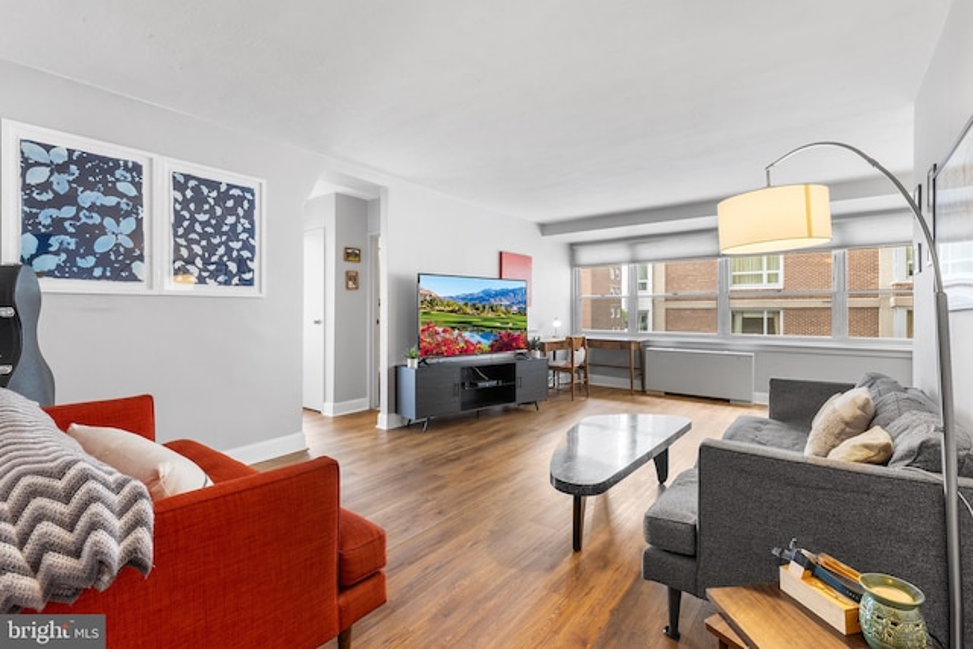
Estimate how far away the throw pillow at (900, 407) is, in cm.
197.4
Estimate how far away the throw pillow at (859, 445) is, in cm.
151.3
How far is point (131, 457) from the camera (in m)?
1.242
